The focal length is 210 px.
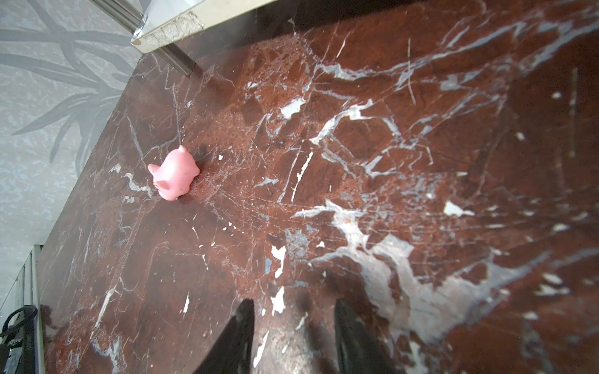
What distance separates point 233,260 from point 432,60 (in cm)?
16.3

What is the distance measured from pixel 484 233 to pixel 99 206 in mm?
454

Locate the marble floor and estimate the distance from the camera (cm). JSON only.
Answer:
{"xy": [421, 162], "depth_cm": 10.0}

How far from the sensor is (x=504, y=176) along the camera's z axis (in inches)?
3.24

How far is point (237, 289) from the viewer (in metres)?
0.136

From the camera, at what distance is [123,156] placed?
344 mm

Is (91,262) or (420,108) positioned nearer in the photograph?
(420,108)

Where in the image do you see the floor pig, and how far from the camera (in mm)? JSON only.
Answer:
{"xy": [175, 176], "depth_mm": 187}

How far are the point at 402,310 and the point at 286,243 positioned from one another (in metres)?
0.065

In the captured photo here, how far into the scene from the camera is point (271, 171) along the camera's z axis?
15.2cm

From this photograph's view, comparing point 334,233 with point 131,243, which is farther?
point 131,243

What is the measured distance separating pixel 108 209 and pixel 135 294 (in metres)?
0.175

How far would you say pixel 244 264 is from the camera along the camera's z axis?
0.139m

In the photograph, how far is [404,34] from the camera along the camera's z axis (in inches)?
5.00

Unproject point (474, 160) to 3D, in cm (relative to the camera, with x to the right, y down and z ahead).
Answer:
(7.7, -1.1, 8.9)

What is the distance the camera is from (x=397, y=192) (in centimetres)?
10.1

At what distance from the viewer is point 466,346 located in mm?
74

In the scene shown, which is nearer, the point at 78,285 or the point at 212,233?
the point at 212,233

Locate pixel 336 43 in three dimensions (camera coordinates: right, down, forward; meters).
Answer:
(0.033, -0.100, 0.156)
